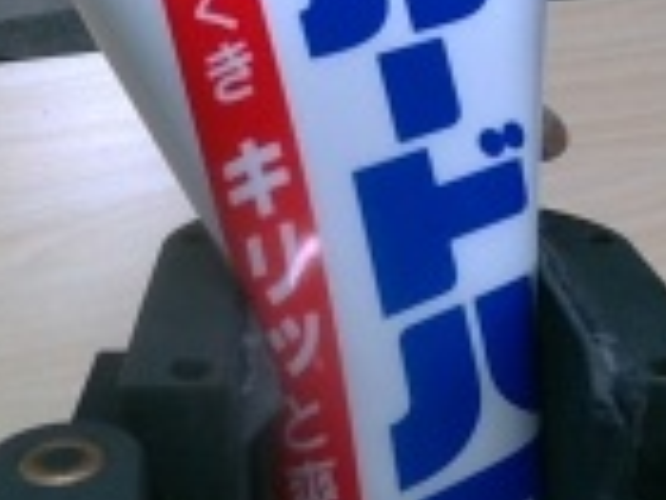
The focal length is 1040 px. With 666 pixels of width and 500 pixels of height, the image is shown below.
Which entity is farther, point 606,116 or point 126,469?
point 606,116

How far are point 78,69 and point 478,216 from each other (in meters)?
0.34

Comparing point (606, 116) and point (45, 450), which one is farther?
point (606, 116)

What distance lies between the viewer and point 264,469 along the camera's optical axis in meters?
0.09

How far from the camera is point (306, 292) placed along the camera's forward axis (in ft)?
0.28

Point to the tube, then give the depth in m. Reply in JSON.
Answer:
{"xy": [401, 250], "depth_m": 0.086}

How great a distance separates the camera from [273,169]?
0.08m

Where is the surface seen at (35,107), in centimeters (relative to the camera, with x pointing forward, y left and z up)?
(38.2, 11.2, 5.4)

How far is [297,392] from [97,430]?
0.02m

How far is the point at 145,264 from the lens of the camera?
13.25 inches

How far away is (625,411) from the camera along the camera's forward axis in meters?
0.08

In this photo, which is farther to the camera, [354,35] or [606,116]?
[606,116]

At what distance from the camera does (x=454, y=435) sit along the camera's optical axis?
3.48 inches

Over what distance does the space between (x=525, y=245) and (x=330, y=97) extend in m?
0.02

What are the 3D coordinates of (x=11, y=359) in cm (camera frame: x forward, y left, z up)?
(30.0, 9.5, -3.2)

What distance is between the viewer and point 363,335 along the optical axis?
0.09 meters

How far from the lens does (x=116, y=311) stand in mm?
320
